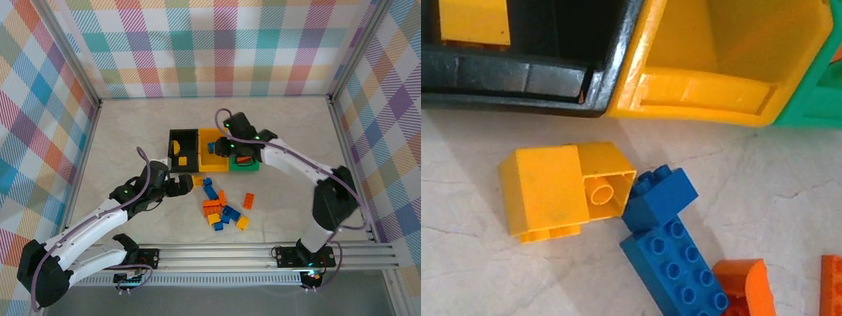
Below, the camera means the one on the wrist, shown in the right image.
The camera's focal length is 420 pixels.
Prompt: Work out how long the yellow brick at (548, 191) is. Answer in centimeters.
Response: 6.8 centimeters

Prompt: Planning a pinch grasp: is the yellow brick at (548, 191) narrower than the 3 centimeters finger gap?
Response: no

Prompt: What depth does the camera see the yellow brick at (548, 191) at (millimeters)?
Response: 192 millimeters

